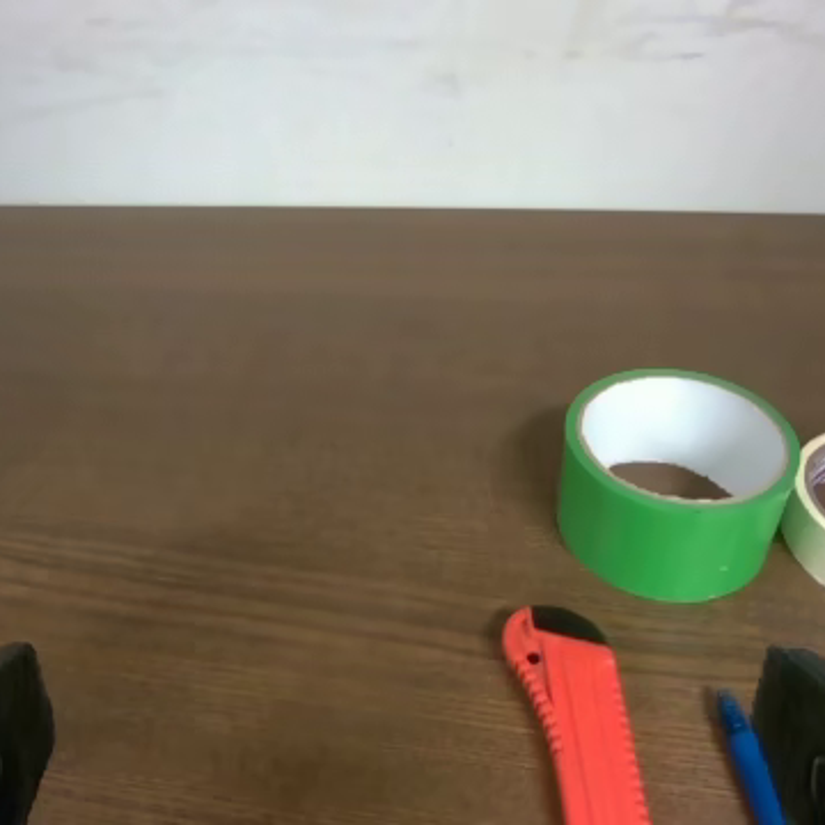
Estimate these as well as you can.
the green tape roll est. width: 3 inches
the orange box cutter range from camera: 10 inches
point-to-point distance the green tape roll at 677,548–the orange box cutter at 555,645: 2 inches
